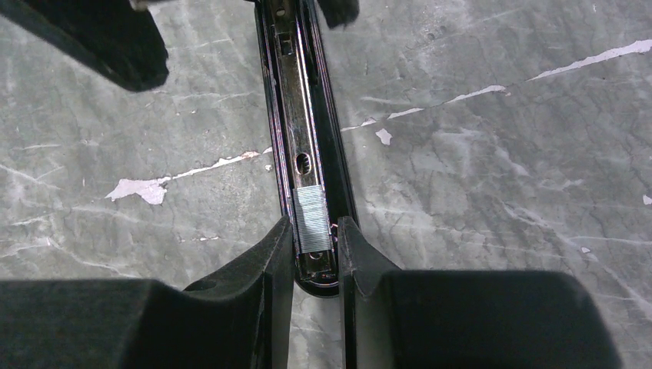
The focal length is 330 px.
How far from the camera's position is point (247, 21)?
18.1 centimetres

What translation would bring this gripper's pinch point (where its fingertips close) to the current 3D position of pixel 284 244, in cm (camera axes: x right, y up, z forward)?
(-1.1, -0.3, -3.4)

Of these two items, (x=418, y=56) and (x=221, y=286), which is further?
(x=418, y=56)

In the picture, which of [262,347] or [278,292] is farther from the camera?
[278,292]

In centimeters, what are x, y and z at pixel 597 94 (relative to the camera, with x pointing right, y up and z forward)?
(12.6, 4.2, 15.7)

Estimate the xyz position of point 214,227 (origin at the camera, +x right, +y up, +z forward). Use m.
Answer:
(-0.061, -0.023, 0.172)

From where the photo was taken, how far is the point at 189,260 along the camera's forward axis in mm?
172

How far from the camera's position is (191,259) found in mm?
172

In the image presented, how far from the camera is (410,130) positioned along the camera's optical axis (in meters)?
0.165

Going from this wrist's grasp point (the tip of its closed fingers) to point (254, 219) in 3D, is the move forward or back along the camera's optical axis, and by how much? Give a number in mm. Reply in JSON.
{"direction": "forward", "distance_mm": 21}

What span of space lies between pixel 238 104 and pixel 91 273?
120 millimetres

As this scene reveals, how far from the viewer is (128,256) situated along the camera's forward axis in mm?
176

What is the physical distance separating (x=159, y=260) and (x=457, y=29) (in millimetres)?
194

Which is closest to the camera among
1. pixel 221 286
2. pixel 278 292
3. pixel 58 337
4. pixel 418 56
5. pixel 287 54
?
pixel 58 337

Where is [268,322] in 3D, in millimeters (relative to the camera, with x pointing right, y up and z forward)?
(-16, -36, 85)

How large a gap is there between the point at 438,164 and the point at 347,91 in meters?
0.059

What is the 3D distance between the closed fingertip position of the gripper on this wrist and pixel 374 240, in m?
0.031

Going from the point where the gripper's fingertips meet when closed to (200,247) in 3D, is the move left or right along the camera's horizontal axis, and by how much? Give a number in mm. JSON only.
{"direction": "left", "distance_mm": 62}

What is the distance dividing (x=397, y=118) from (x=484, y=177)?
0.167 feet

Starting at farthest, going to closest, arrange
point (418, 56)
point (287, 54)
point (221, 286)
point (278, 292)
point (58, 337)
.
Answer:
point (418, 56) → point (287, 54) → point (278, 292) → point (221, 286) → point (58, 337)

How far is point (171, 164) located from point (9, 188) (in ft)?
0.325

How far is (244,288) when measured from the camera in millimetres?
70

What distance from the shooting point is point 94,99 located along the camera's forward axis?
0.615 feet

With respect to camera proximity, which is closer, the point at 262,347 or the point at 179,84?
the point at 262,347

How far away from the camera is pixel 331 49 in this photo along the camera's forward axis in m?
0.174

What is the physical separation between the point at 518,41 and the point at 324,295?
15.3 cm

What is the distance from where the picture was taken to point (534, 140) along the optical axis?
158 millimetres
